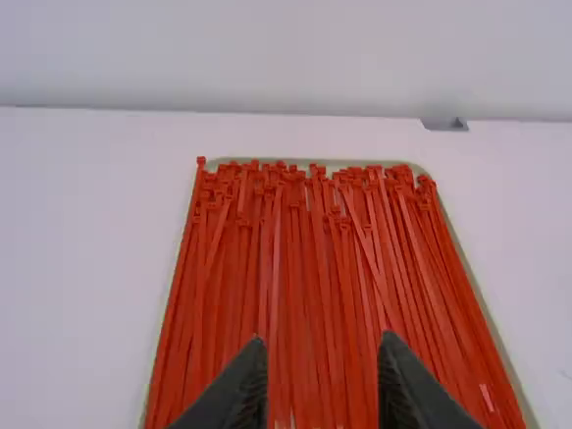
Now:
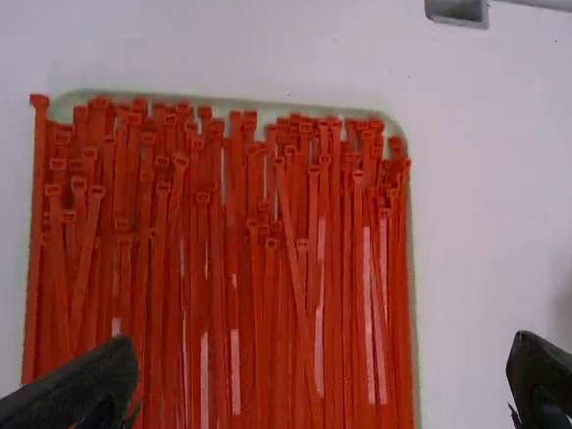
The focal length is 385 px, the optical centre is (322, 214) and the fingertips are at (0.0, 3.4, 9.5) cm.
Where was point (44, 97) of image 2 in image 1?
[204, 158]
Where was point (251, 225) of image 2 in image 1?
[329, 215]
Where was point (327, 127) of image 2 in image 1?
[373, 170]
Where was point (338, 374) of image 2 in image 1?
[410, 298]
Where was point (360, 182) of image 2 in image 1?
[401, 192]
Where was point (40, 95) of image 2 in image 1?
[202, 157]
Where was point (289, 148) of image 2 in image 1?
[349, 181]
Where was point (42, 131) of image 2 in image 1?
[200, 174]
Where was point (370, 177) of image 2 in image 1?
[408, 192]
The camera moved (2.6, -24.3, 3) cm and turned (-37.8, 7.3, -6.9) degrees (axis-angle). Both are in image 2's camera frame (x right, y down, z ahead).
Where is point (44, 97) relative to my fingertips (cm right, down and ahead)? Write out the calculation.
In image 1: (204, 158)
Lens distortion: small
Without the rotation = (204, 158) rotated by (37.8, -7.3, 6.9) degrees = (108, -234)
Shift in y = -234 - 97 = -331 px
Pixels from centre = -234 - 214 = -448 px
Depth = (focal length × move down - pixels from centre × move ahead) / shift = (385 × (-24.3) - (-448) × 3) / (-331) = (-9355.5 - (-1344)) / (-331) = -8011.5 / (-331) = 24.2 cm
Right of the camera ≈ -17.7 cm
Down from the camera ≈ -7.5 cm
Offset = (right, down, depth) - fingertips = (-17.7, -7.5, 24.2) - (0.0, 3.4, 9.5) = (-17.7, -10.9, 14.7) cm
Is that point where the fingertips would close? no
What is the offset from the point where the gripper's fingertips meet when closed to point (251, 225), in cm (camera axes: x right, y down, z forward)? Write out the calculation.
In image 1: (329, 215)
Lens distortion: small
Without the rotation = (329, 215) rotated by (37.8, -7.3, 6.9) degrees = (292, -86)
Shift in y = -86 - 225 = -311 px
Pixels from centre = -86 - 214 = -300 px
Depth = (focal length × move down - pixels from centre × move ahead) / shift = (385 × (-24.3) - (-300) × 3) / (-311) = (-9355.5 - (-900)) / (-311) = -8455.5 / (-311) = 27.2 cm
Right of the camera = (x - centre x) × depth / focal length = (251 - 322) × 27.2 / 385 = -5.0 cm
Down from the camera = (y - centre y) × depth / focal length = (225 - 214) × 27.2 / 385 = 0.8 cm
Offset = (right, down, depth) - fingertips = (-5.0, 0.8, 27.2) - (0.0, 3.4, 9.5) = (-5.0, -2.6, 17.7) cm
Is that point where the fingertips would close? no
